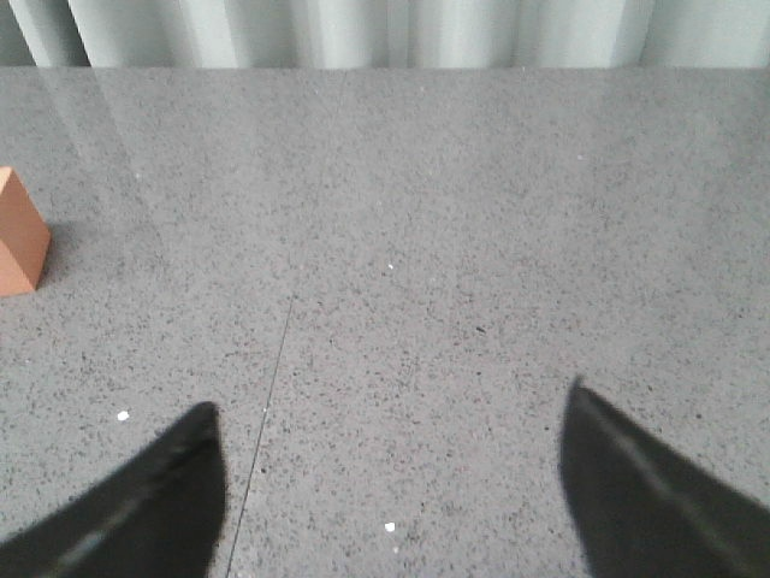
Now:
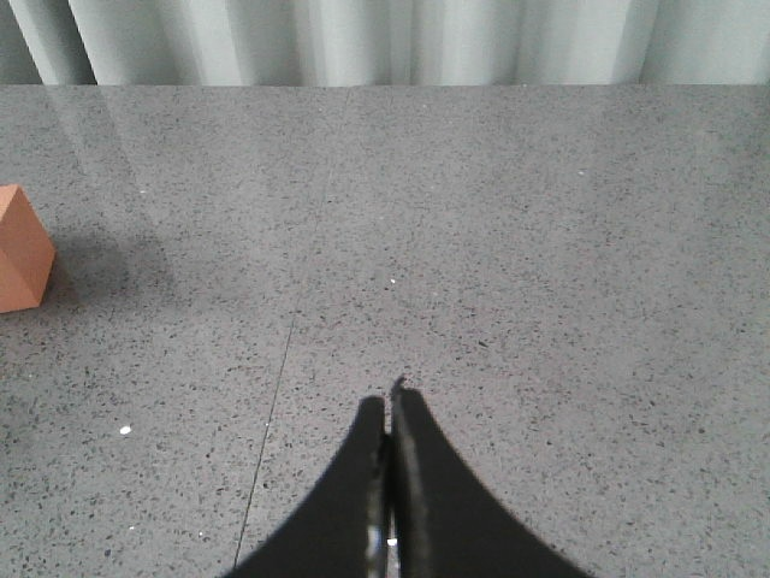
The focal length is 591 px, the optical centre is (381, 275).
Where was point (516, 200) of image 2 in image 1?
[515, 185]
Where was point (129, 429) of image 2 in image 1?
[127, 414]
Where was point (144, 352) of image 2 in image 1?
[141, 337]
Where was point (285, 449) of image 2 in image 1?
[283, 435]
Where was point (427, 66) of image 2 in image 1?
[425, 49]
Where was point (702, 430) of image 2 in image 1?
[699, 415]
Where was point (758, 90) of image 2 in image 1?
[758, 74]
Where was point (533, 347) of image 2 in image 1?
[531, 332]
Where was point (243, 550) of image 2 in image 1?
[241, 535]
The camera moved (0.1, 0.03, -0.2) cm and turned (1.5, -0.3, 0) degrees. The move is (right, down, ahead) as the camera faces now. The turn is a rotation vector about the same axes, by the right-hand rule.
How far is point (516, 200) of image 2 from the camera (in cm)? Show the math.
Same point in image 1: (515, 185)
Lens distortion: small
Without the rotation = (515, 185) rotated by (-1.5, 0.3, 0) degrees = (518, 201)
Parallax in x = 518 - 516 = 2 px, too small to triangulate
Depth ~ 48.2 cm
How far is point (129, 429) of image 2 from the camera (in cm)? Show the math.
Same point in image 1: (127, 414)
Lens distortion: small
Without the rotation = (127, 414) rotated by (-1.5, 0.3, 0) degrees = (129, 430)
Parallax in y = 430 - 429 = 1 px, too small to triangulate
Depth ~ 33.3 cm
